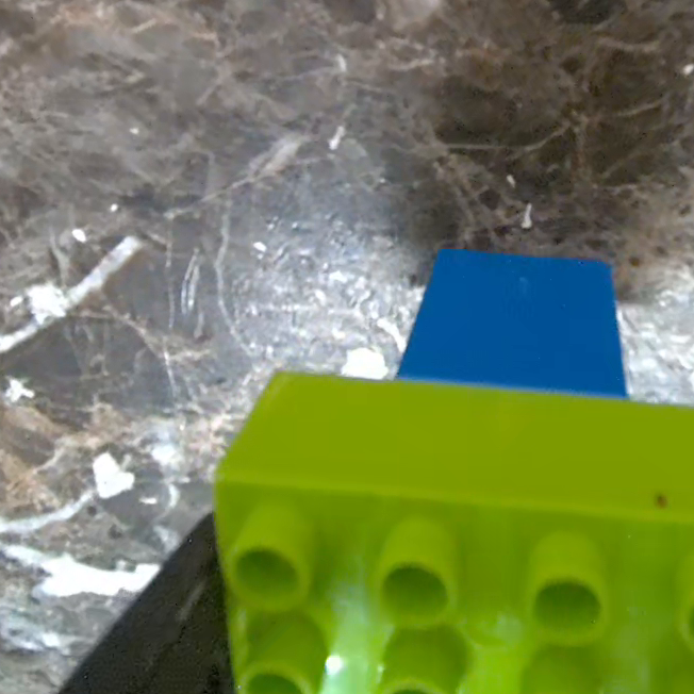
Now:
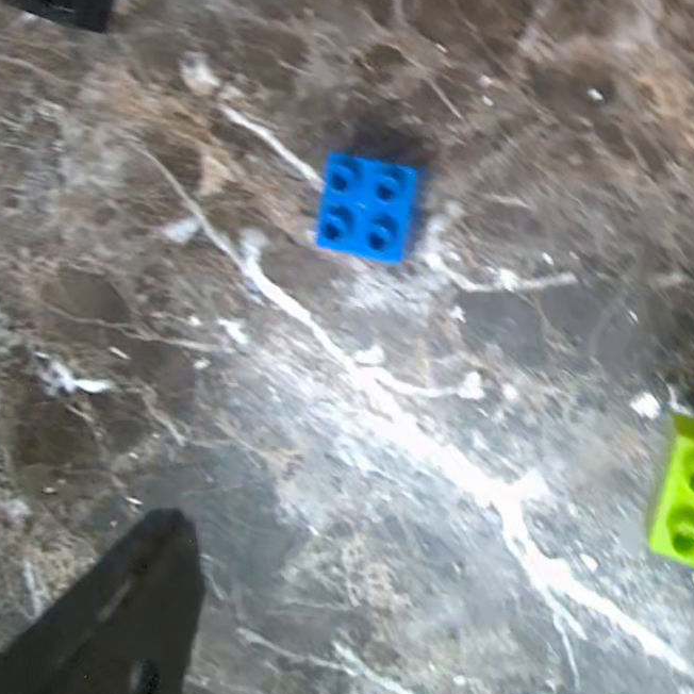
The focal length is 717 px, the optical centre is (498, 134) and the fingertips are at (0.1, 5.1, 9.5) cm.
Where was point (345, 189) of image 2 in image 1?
out of view
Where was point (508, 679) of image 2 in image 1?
out of view
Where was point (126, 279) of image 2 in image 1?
out of view
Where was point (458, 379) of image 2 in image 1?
[85, 476]
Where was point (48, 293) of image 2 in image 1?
out of view
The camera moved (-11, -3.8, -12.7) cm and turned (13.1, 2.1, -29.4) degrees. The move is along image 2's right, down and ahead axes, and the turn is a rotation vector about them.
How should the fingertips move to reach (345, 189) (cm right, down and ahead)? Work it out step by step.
Match in image 1: out of view, so can't triangulate
Estimated depth ≈ 24.6 cm
Right of the camera ≈ -5.3 cm
Down from the camera ≈ 1.7 cm
Offset = (right, down, depth) - fingertips = (-5.3, 1.7, 24.6) - (0.1, 5.1, 9.5) = (-5.4, -3.4, 15.1) cm
Would closing now pinch that exact spot? no
